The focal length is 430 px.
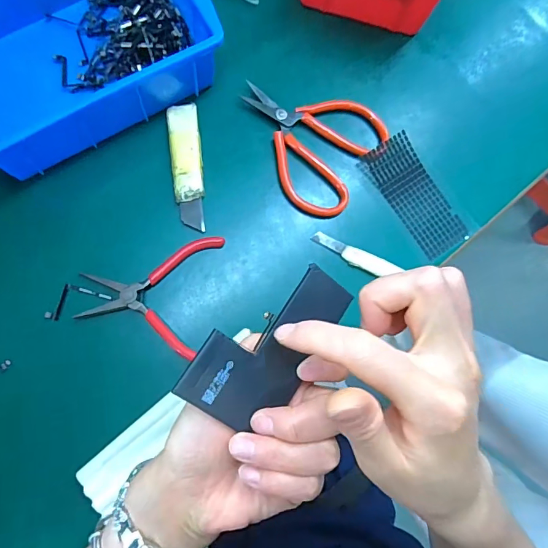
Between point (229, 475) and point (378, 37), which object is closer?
point (229, 475)

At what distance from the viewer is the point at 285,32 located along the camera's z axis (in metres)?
0.38

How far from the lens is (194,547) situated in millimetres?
239

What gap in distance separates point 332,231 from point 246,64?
163 millimetres

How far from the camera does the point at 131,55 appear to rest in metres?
0.34

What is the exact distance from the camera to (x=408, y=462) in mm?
195

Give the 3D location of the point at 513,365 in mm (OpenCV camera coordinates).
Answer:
(329, 128, 613)

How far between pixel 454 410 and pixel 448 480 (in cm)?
4.4

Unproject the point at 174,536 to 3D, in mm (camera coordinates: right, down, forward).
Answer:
(-56, 147, 234)

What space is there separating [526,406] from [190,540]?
477 millimetres

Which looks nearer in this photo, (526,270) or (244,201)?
(244,201)

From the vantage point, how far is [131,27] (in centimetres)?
34.0

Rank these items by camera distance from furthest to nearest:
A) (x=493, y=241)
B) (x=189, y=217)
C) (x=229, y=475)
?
(x=493, y=241) > (x=189, y=217) > (x=229, y=475)

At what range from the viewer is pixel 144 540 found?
23.3cm

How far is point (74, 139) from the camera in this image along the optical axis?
0.32 metres

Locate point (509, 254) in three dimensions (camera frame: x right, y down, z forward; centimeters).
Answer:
(68.5, -5.8, 129.8)

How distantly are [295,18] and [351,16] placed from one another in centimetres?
4.9

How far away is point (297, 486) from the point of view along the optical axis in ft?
0.69

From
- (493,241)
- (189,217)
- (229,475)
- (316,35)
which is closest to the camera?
(229,475)

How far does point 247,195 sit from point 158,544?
0.26 metres

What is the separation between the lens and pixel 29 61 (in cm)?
34.1

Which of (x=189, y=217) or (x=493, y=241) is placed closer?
(x=189, y=217)

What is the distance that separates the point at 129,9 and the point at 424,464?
1.251ft
